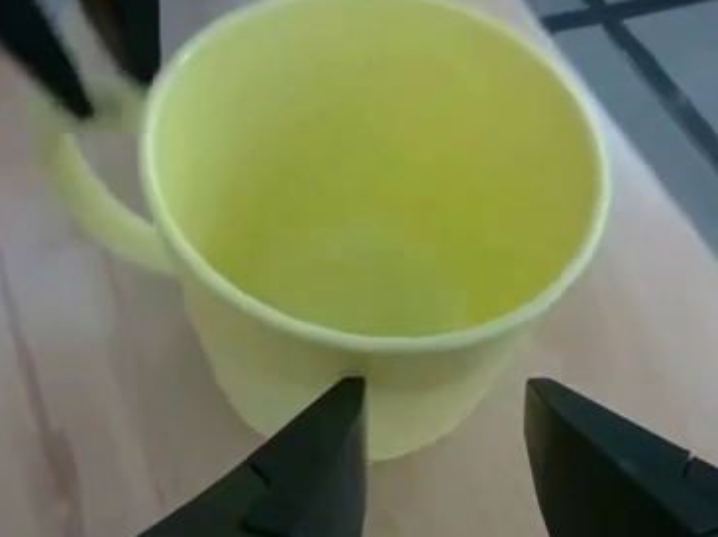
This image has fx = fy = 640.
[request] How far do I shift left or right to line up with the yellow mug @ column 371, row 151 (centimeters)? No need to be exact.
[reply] 2cm to the left
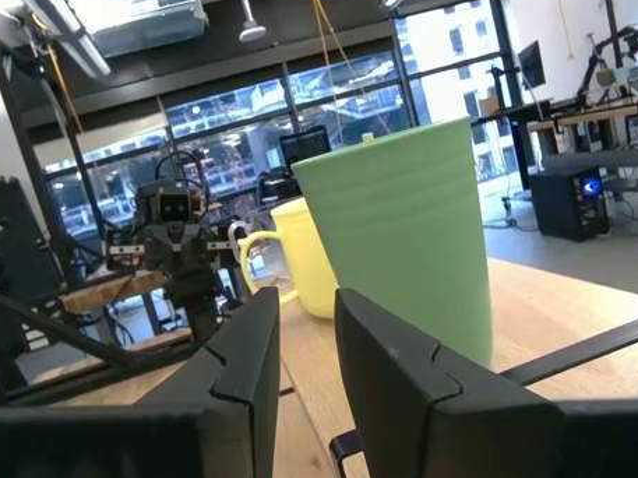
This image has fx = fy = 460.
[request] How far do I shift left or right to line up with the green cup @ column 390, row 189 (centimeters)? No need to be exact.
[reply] 4cm to the right
